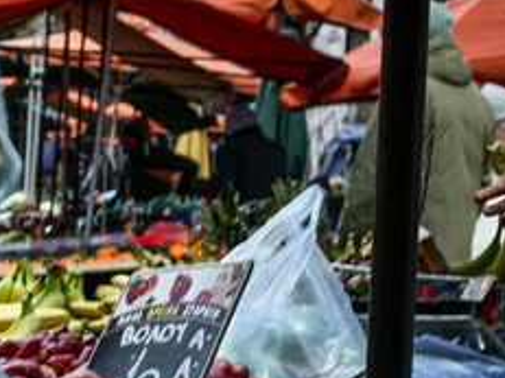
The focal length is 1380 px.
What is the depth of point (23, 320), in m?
6.957
